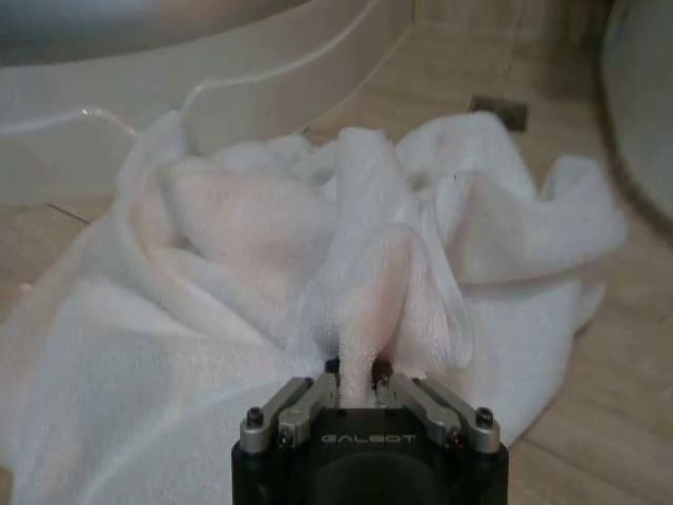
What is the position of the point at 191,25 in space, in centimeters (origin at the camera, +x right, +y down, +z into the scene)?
(-19.8, -23.3, 45.3)

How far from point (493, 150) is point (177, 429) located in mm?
287

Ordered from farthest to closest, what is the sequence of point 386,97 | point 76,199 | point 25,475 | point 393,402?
1. point 386,97
2. point 76,199
3. point 25,475
4. point 393,402

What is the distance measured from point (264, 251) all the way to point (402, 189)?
0.119 m

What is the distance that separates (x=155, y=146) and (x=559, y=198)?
1.535 ft

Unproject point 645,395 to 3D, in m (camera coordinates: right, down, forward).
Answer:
(0.250, 0.084, 0.277)

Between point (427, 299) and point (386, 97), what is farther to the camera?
point (386, 97)

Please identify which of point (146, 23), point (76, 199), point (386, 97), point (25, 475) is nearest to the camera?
point (25, 475)

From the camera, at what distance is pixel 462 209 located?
0.237 metres

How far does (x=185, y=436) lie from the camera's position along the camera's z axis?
218 mm

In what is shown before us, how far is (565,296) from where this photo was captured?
0.840 feet

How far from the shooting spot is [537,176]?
0.465 meters

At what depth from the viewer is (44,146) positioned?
0.454 metres

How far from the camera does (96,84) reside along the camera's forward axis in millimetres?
439

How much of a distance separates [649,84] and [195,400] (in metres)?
0.522

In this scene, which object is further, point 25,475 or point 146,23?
point 146,23

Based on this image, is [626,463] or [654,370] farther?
[654,370]

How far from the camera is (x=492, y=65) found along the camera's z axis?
0.698 metres

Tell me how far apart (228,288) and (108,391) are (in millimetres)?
97

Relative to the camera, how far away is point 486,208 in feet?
0.788

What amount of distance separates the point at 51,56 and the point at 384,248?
0.481 meters

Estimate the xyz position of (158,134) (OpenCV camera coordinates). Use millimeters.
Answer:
(-247, -126, 462)

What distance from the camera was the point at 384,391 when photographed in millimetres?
177
